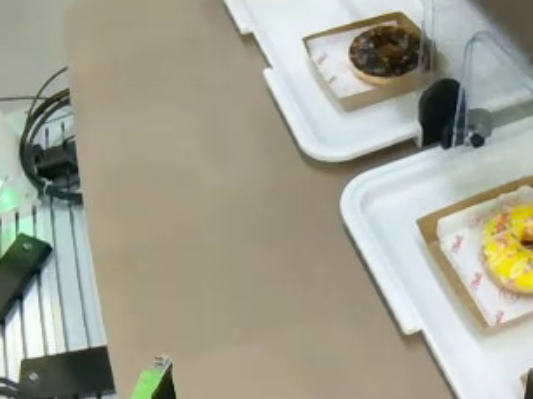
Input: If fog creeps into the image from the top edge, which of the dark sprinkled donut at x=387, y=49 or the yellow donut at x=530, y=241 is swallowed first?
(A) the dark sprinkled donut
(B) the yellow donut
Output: (A)
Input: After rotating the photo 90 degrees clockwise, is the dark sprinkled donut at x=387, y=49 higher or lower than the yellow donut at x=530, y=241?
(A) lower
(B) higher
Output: (B)
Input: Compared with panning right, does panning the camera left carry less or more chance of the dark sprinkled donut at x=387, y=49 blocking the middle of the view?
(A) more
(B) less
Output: (B)
